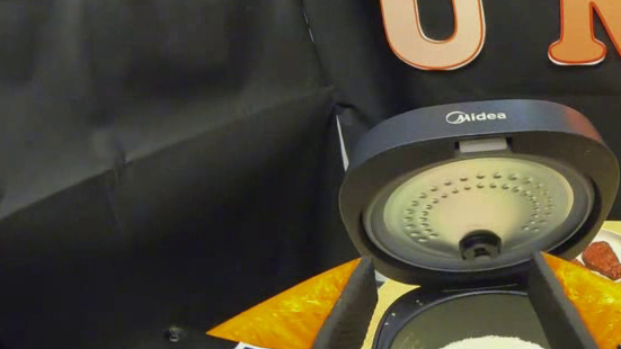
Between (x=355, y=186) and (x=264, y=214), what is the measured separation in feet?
2.39

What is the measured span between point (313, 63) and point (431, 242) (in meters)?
0.82

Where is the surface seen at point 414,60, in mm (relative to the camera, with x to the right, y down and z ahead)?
(239, -307, 785)

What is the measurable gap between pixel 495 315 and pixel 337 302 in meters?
0.34

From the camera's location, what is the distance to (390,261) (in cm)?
36.6

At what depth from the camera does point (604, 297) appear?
88 mm

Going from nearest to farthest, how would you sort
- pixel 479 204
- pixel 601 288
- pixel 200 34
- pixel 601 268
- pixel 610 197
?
pixel 601 288 → pixel 610 197 → pixel 479 204 → pixel 601 268 → pixel 200 34

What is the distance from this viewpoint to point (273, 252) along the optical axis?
102.5cm

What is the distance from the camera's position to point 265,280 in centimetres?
102.8

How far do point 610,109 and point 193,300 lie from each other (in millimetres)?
1082

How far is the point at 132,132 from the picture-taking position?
676mm

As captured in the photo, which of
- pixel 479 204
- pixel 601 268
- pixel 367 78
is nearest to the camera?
pixel 479 204

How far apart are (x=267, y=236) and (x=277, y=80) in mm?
481

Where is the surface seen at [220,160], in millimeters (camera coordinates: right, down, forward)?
(-215, -29, 839)

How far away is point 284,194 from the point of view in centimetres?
101.8

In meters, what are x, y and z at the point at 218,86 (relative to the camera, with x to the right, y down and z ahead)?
(-0.231, -0.222, 0.826)

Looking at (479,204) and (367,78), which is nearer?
(479,204)

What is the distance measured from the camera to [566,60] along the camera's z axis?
547 mm

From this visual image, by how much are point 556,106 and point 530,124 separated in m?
0.03

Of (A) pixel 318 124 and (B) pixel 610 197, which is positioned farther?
(A) pixel 318 124

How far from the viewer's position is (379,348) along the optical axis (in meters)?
0.33

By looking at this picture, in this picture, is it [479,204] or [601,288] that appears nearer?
[601,288]

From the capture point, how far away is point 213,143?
82.2 cm
